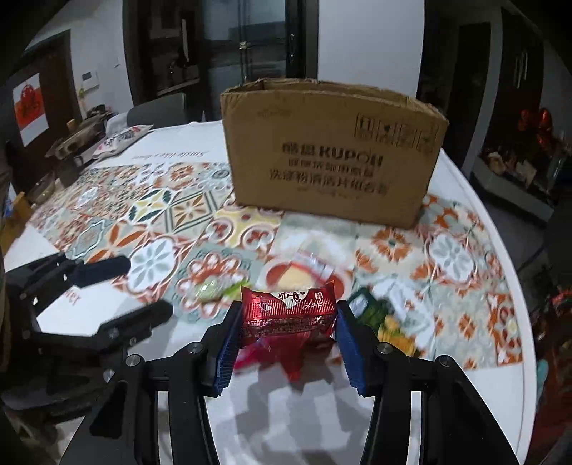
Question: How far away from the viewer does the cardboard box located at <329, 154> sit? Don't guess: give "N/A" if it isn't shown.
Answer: 20.6 cm

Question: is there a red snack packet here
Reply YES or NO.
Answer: YES

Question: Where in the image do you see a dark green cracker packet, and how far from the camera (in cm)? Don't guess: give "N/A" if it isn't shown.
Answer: <374, 311>, 16.1 cm

